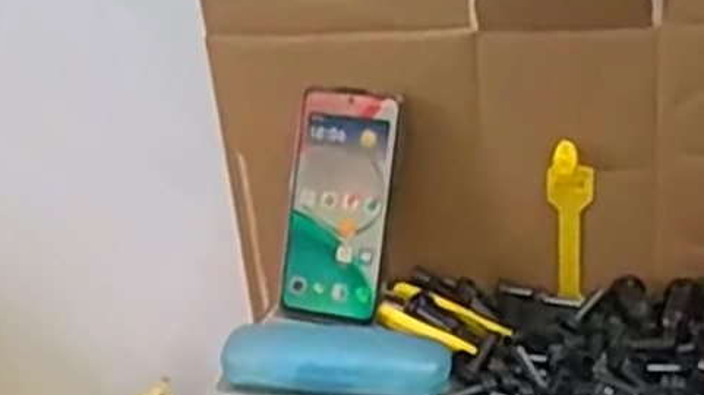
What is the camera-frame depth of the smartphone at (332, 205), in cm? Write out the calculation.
Opposite edges: (351, 88), (323, 318)
Physical size parallel to the image plane ≈ 16.6 cm
Size in the image = √((351 − 323)² + (318 − 88)²) = 232 px
Focal length ≈ 1130 px
Distance from the camera = focal length × physical size / size in the image = 1130 × 16.6 / 232 = 80.9 cm
